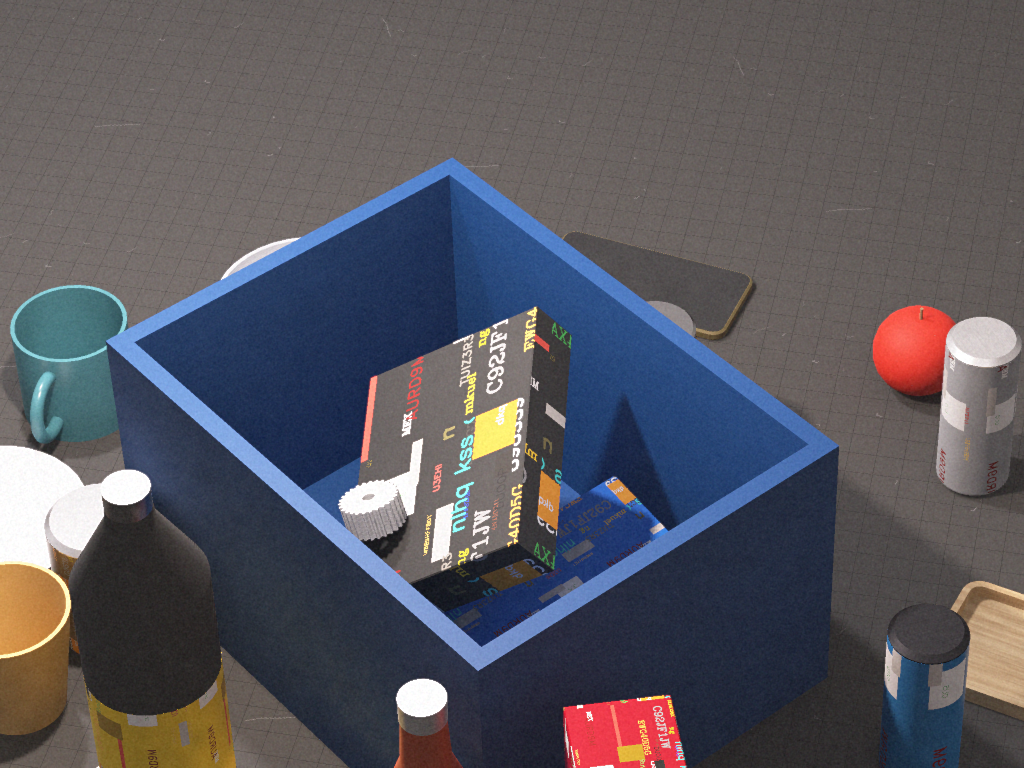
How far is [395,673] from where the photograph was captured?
2.075m

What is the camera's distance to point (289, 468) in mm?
2384

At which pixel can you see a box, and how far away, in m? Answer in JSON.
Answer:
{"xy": [473, 458], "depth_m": 2.154}

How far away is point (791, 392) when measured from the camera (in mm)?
2474

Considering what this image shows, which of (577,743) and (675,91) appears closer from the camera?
(577,743)

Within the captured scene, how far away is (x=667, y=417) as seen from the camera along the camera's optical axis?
224.1 centimetres

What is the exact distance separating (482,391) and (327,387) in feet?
0.697

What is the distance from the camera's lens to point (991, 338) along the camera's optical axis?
2.311 m

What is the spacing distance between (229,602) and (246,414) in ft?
0.488

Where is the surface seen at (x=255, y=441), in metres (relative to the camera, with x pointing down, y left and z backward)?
(0.041, 0.184, -2.343)

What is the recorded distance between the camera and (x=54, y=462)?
240.6 cm

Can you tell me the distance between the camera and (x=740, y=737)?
222.0 cm

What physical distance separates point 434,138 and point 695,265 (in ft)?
0.907

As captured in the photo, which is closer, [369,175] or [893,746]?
[893,746]

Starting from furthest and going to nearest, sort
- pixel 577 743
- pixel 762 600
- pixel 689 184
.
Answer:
1. pixel 689 184
2. pixel 762 600
3. pixel 577 743

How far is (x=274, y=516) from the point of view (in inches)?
83.24

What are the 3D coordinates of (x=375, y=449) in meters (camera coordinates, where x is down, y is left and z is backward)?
(0.045, 0.093, -2.227)

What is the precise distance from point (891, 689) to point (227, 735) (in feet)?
1.415
